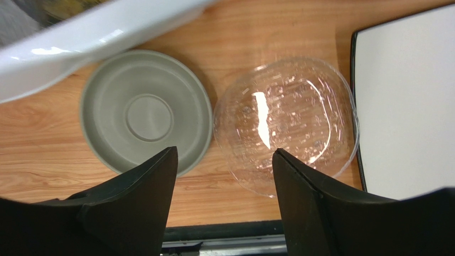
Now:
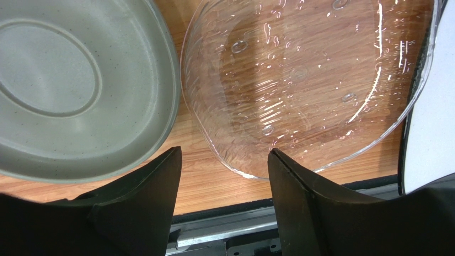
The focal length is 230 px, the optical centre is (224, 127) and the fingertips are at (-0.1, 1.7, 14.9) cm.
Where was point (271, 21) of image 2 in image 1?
[263, 97]
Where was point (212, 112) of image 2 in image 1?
[230, 147]
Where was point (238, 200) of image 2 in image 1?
[247, 218]
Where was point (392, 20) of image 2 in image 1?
[330, 99]
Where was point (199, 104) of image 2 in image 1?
[222, 141]
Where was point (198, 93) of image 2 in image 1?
[222, 134]
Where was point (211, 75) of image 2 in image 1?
[230, 125]
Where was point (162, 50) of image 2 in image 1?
[205, 110]
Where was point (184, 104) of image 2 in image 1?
[214, 141]
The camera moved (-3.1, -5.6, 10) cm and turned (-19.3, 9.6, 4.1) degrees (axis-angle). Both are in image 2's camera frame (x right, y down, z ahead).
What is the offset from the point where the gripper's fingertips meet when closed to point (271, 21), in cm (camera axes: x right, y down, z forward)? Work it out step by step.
In image 1: (263, 97)
Lens distortion: small
Without the rotation = (263, 97) rotated by (19.3, -9.6, -4.1) degrees = (220, 10)
Parallax in x = 220 - 271 = -51 px
Pixels from centre = 220 - 224 = -4 px
Depth = (focal length × move right - pixels from centre × move ahead) / parallax = (230 × (-3.1) - (-4) × 10) / (-51) = (-713 - (-40)) / (-51) = -673 / (-51) = 13.2 cm
Right of the camera = (x - centre x) × depth / focal length = (271 - 224) × 13.2 / 230 = 2.7 cm
Down from the camera = (y - centre y) × depth / focal length = (21 - 127) × 13.2 / 230 = -6.1 cm
From the fingertips = (right, down, depth) - fingertips = (2.7, -6.1, 13.2) - (-0.1, 1.7, 14.9) = (2.8, -7.8, -1.7) cm
If I closed now, would that point be between the fingertips? no
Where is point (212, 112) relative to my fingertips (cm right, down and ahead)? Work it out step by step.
In image 1: (230, 147)
Lens distortion: small
Without the rotation = (230, 147) rotated by (19.3, -9.6, -4.1) degrees = (189, 69)
Parallax in y = 69 - 112 = -43 px
Pixels from centre = 69 - 127 = -58 px
Depth = (focal length × move down - pixels from centre × move ahead) / parallax = (230 × (-5.6) - (-58) × 10) / (-43) = (-1288 - (-580)) / (-43) = -708 / (-43) = 16.5 cm
Right of the camera = (x - centre x) × depth / focal length = (212 - 224) × 16.5 / 230 = -0.9 cm
Down from the camera = (y - centre y) × depth / focal length = (112 - 127) × 16.5 / 230 = -1.1 cm
From the fingertips = (right, down, depth) - fingertips = (-0.9, -1.1, 16.5) - (-0.1, 1.7, 14.9) = (-0.8, -2.8, 1.6) cm
If I closed now, would that point be between the fingertips? no
